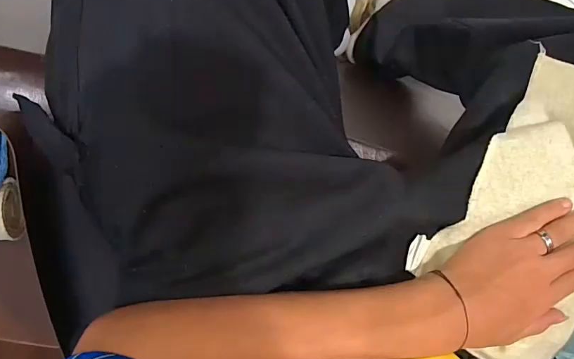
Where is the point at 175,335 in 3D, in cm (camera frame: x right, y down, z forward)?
(-7.3, 9.0, 24.8)

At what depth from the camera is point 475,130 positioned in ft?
1.089

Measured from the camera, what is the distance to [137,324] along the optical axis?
0.253 metres

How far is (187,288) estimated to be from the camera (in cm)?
26.7

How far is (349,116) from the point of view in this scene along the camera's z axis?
69.2 centimetres

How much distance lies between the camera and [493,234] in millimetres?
279

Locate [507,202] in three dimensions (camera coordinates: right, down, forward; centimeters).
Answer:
(15.5, 1.4, 27.8)

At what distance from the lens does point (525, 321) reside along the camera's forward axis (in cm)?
26.2

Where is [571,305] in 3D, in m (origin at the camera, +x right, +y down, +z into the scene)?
(0.226, 0.101, 0.282)

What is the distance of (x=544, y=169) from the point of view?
27.5cm

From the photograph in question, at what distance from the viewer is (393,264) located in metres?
0.290

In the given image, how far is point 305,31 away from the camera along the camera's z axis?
0.925 ft
